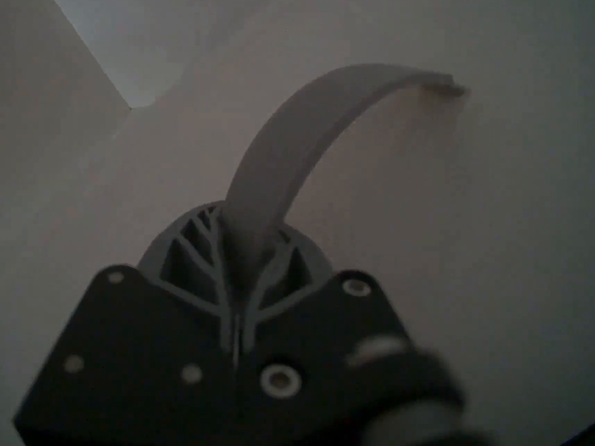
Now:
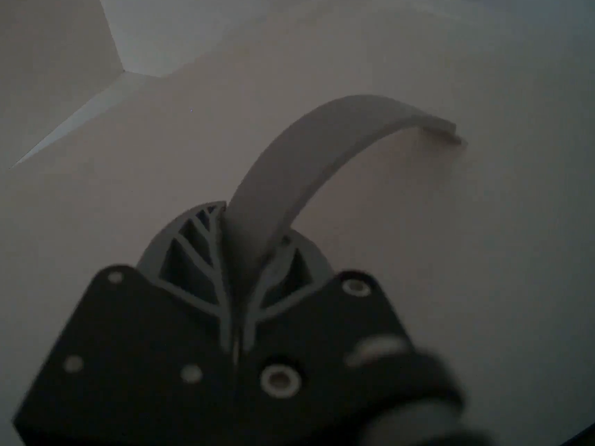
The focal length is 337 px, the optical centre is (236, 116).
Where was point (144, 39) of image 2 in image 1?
[137, 71]
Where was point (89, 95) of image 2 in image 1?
[103, 137]
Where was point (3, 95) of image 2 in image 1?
[26, 157]
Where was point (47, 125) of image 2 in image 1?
[73, 175]
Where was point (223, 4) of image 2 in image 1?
[197, 13]
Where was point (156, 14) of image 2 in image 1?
[141, 43]
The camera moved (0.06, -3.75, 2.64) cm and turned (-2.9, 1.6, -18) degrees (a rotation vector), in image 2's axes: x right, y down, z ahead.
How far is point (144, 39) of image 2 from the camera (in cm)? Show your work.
Match in image 1: (137, 71)
Lens distortion: small
Without the rotation = (137, 71) rotated by (2.9, -1.6, 18) degrees = (148, 23)
Disparity in y = 23 - 39 = -16 px
Pixels from centre = 23 - 116 = -93 px
Depth = (focal length * move down - pixels from centre * move ahead) / disparity = (337 * (-3.75) - (-93) * 2.64) / (-16) = (-1263.75 - (-245.52)) / (-16) = -1018.23 / (-16) = 63.6 cm
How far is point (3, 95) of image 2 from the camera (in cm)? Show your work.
Match in image 1: (26, 157)
Lens distortion: too large to triangulate
Depth by eye ~ 48.2 cm
